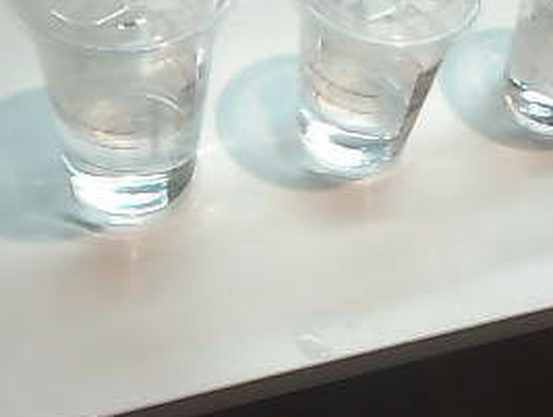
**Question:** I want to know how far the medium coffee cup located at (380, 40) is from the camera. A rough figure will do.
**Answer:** 43 centimetres

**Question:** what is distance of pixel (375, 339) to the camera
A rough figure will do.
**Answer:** 48 centimetres

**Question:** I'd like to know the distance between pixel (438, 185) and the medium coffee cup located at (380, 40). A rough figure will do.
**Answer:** 13 centimetres

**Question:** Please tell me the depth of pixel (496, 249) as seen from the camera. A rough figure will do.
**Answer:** 51 centimetres

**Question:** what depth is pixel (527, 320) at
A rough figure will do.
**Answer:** 50 centimetres

